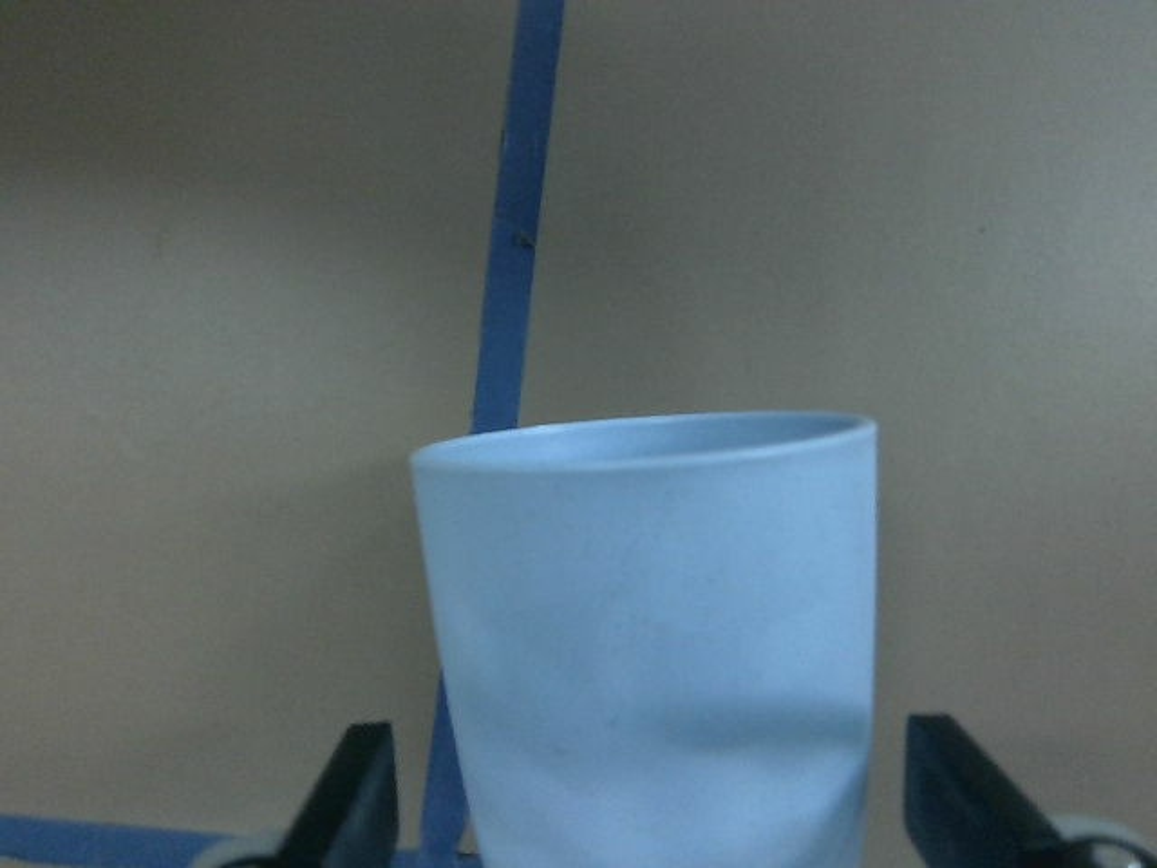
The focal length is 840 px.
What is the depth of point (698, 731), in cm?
12.3
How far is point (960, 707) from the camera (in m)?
0.195
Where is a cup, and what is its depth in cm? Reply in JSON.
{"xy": [653, 586], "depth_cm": 12.1}
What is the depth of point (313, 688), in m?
0.178
